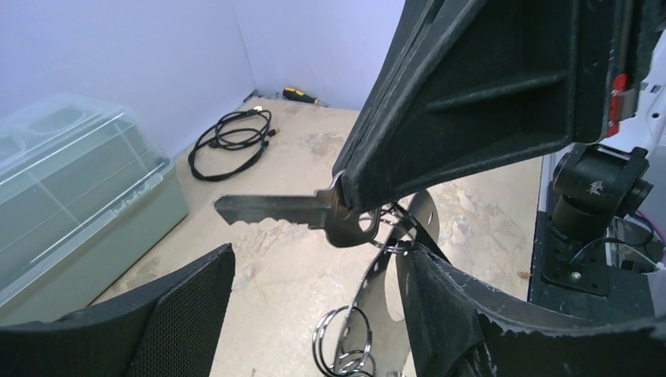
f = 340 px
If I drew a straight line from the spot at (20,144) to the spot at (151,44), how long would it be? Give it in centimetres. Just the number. 34.4
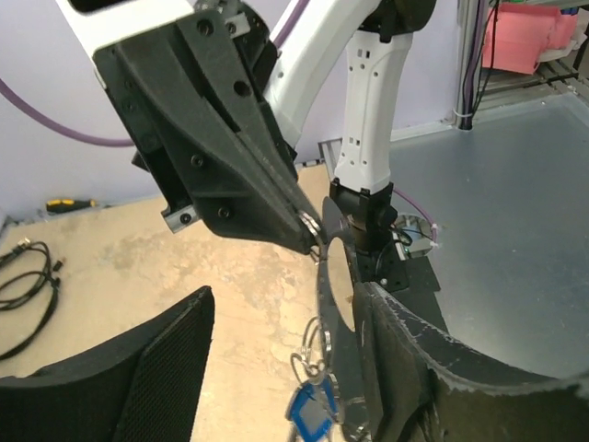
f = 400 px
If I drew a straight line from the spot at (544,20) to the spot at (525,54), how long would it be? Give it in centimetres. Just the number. 12.8
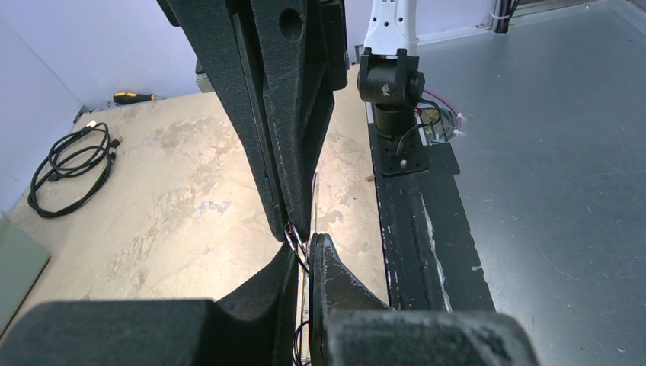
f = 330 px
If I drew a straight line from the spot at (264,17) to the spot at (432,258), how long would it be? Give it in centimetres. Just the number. 36.6
